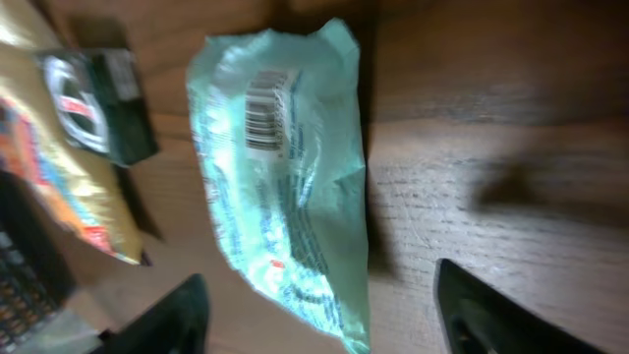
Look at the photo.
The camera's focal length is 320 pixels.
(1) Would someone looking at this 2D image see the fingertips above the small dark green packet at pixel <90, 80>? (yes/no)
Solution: No
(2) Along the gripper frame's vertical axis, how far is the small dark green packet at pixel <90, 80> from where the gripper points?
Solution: 48 mm up
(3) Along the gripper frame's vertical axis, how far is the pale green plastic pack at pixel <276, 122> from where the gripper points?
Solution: 47 mm up
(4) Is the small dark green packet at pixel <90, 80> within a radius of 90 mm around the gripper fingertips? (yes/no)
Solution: No
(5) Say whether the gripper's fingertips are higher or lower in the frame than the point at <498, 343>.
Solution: Higher
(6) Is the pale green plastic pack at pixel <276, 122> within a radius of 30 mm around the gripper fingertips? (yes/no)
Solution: No
